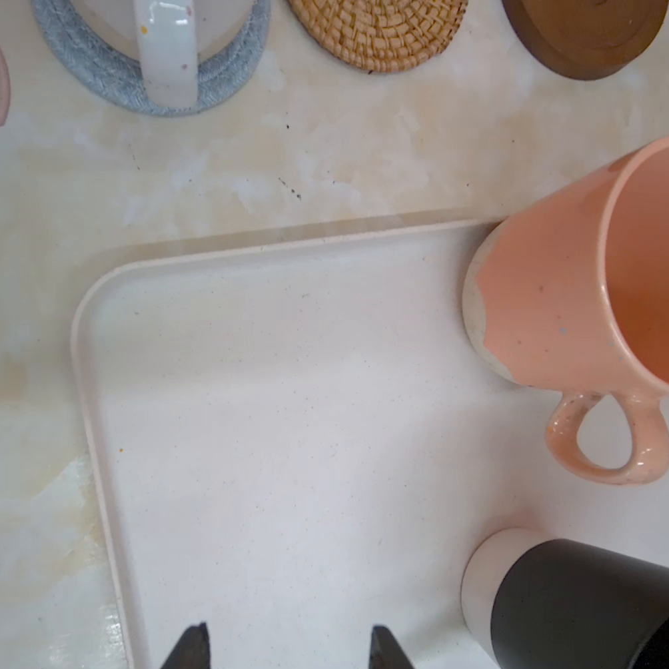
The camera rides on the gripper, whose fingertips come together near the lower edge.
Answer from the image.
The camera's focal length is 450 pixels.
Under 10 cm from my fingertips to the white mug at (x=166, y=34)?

No.

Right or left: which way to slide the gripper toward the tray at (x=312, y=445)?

I'd say right.

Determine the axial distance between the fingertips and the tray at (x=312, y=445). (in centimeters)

13.1 cm in the pointing direction.

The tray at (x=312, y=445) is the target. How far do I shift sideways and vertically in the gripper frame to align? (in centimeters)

Go 1.2 cm to the right and 3.8 cm down.

